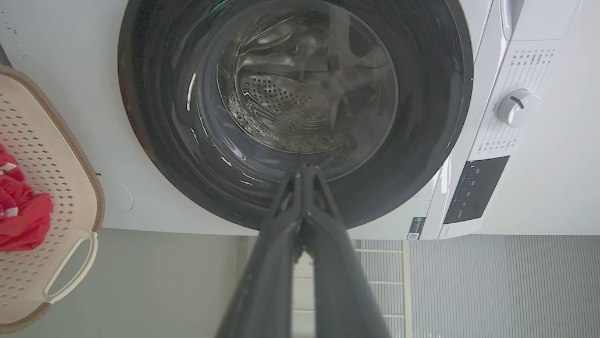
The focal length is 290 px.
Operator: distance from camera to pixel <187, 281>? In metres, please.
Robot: 1.148 m
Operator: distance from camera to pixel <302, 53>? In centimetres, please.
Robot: 43.3 cm
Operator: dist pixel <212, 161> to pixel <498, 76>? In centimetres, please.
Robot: 46.5 cm
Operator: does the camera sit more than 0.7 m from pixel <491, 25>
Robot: no
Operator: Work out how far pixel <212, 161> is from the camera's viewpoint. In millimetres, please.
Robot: 494 mm
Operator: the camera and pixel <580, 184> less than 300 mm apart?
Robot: no
